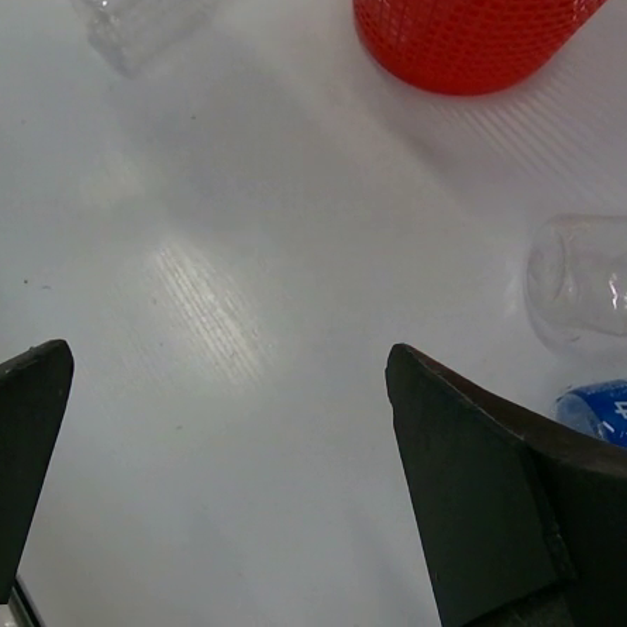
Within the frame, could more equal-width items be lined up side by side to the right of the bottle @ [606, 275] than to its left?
no
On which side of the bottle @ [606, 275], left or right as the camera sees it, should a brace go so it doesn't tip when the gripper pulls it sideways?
left
